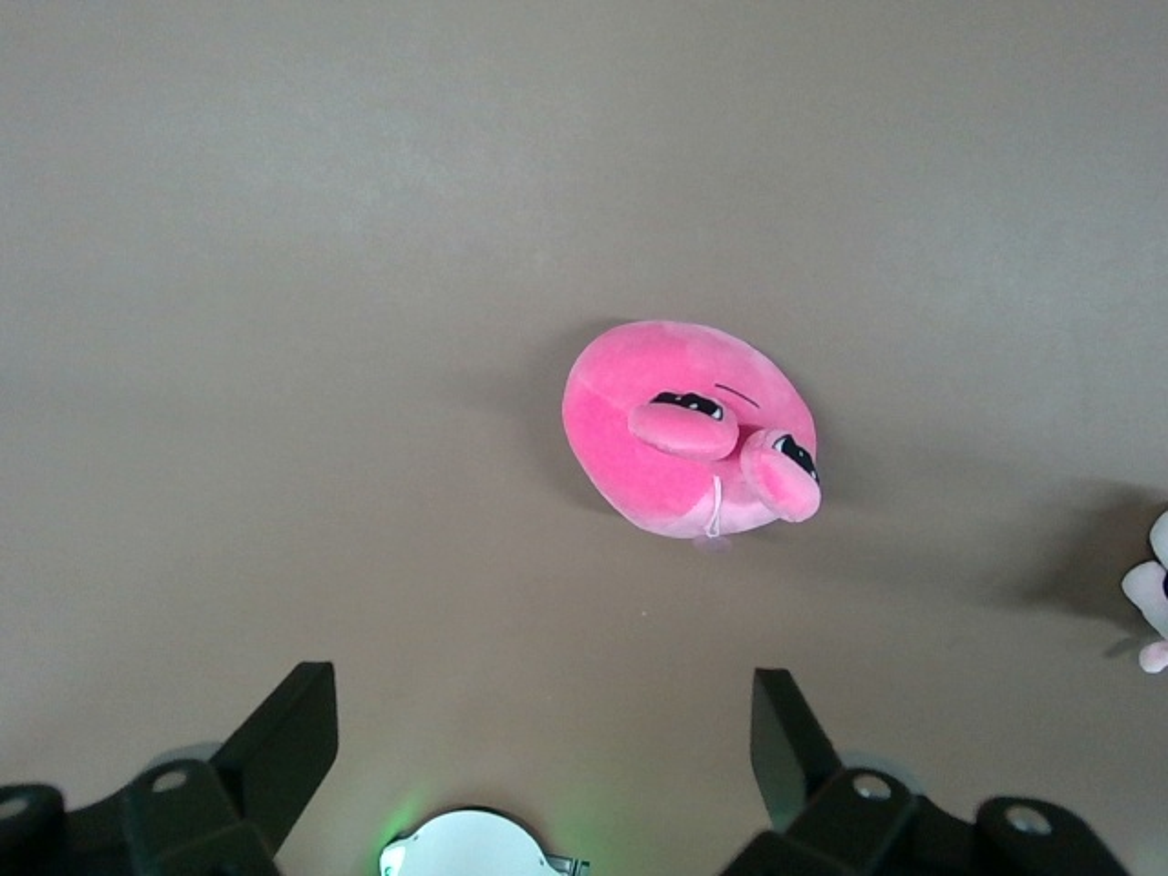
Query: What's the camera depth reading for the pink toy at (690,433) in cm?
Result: The depth is 40.8 centimeters.
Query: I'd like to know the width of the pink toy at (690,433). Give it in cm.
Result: Maybe 17.0 centimeters.
